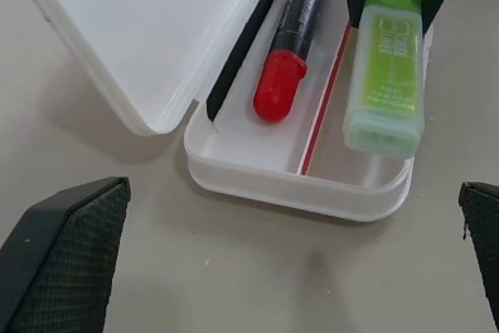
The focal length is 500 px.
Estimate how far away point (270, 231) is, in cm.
16.5
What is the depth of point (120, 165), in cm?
19.3
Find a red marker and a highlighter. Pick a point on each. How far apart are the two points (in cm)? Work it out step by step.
Red marker: at (289, 52), depth ≈ 20.1 cm
Highlighter: at (383, 70), depth ≈ 17.6 cm
Difference across the image ≈ 3.4 cm
Depth difference = 20.1 - 17.6 = 2.5 cm
Straight-line distance = √(difference across the image² + depth difference²) = √(3.4² + 2.5²) = 4.2 cm
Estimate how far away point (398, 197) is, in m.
0.16
